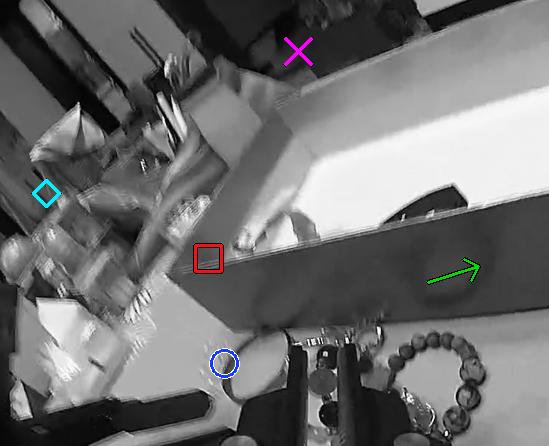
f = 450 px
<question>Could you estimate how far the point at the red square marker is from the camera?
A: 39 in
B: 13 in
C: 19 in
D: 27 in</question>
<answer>B</answer>
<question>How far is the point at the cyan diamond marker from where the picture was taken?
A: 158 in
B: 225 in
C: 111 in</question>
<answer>A</answer>
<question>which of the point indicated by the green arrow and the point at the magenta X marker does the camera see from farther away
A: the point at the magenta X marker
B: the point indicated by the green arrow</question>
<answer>A</answer>
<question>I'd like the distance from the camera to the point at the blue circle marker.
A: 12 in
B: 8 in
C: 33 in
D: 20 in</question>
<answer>A</answer>
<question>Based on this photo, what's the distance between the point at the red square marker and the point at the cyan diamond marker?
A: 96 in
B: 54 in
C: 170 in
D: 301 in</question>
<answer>C</answer>
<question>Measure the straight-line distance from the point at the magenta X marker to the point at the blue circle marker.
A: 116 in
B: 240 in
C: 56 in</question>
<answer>A</answer>
